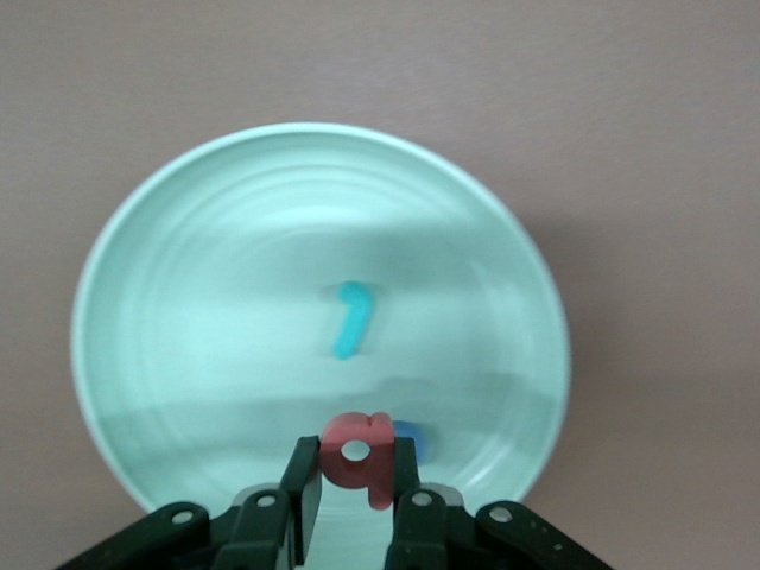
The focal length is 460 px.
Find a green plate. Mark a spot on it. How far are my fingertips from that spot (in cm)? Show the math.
Where the fingertips would meet: at (354, 464), depth ≈ 16.4 cm
Green plate: at (178, 309), depth ≈ 19.7 cm
Ahead = object depth - fingertip depth = 19.7 - 16.4 = 3.3 cm
Right of the fingertips ≈ -7.8 cm
Down from the fingertips ≈ -5.4 cm
Straight-line distance = √(ahead² + right² + down²) = √(3.3² + (-7.8)² + (-5.4)²) = 10.0 cm
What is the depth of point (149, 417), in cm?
20.3
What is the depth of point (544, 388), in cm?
18.6
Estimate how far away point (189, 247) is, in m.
0.19
